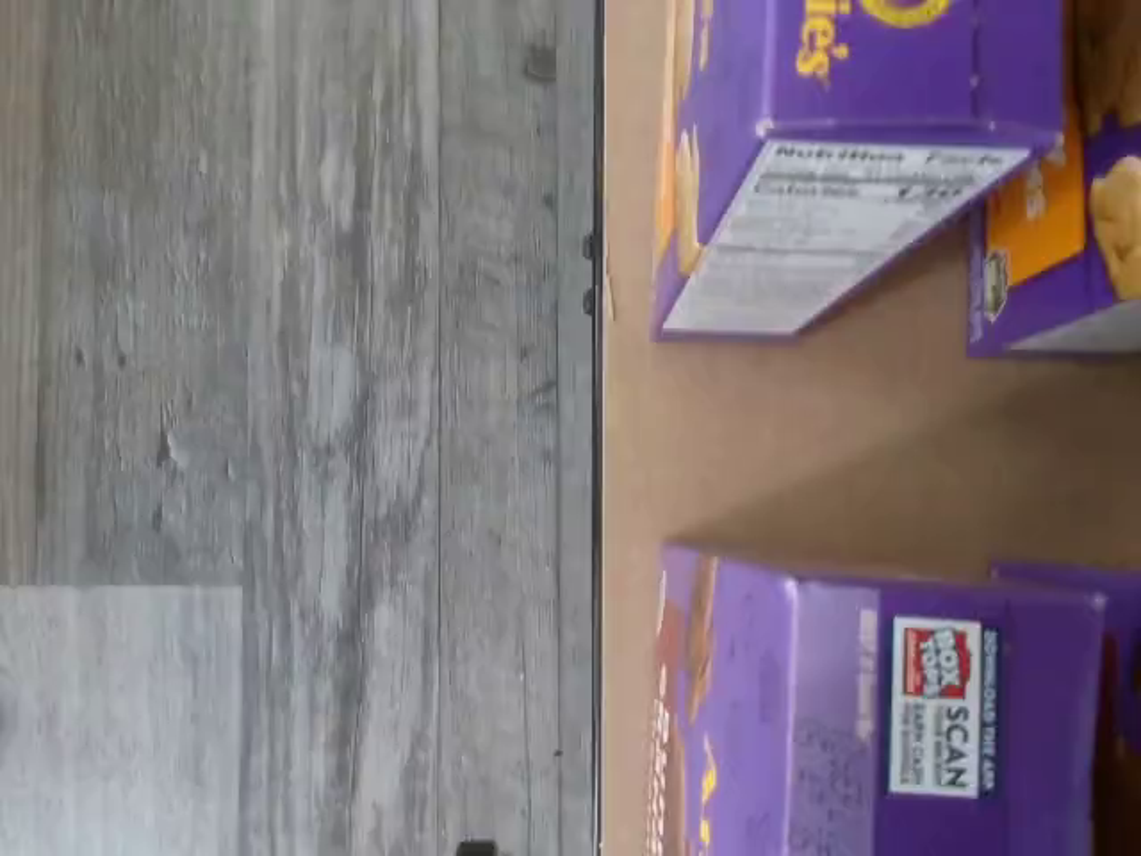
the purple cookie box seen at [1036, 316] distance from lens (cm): 31
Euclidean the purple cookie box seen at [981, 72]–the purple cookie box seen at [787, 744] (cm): 10
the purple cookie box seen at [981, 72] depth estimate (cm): 16
